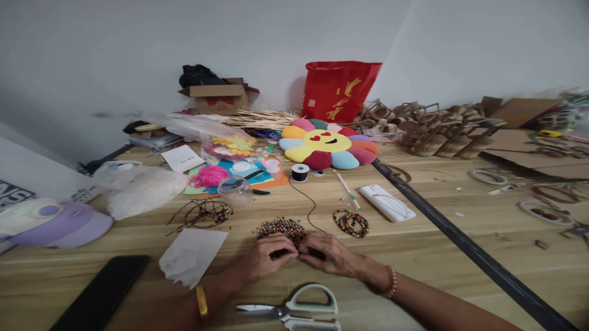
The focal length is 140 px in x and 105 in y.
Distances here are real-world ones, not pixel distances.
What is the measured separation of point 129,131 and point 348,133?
41.09 inches

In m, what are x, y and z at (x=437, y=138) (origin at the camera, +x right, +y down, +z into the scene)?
(0.645, -0.169, 0.617)

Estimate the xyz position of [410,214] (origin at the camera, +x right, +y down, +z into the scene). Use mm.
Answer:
(322, 162, 378)

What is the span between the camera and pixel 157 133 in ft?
2.215

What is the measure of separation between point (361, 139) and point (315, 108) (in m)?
0.336

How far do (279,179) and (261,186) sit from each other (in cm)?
7.0

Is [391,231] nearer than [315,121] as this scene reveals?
Yes

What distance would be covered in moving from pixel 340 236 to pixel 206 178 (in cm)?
44.2

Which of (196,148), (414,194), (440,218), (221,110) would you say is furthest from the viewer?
(221,110)

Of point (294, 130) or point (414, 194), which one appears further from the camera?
point (294, 130)

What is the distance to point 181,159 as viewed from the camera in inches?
21.14

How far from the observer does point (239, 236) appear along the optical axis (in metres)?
0.351

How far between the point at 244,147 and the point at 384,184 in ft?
1.915

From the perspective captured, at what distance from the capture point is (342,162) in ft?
1.869

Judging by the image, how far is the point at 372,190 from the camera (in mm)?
454

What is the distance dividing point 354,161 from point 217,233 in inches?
21.78

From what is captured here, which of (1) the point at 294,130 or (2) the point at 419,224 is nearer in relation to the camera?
(2) the point at 419,224

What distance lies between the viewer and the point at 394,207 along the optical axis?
0.392 metres

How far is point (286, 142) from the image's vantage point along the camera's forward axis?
2.217 ft

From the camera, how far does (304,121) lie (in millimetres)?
776

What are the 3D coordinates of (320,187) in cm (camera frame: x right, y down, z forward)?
(10.9, 8.7, 49.6)

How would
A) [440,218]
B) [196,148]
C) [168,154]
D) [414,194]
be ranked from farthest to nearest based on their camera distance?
1. [196,148]
2. [168,154]
3. [414,194]
4. [440,218]

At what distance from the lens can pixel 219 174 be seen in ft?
1.583
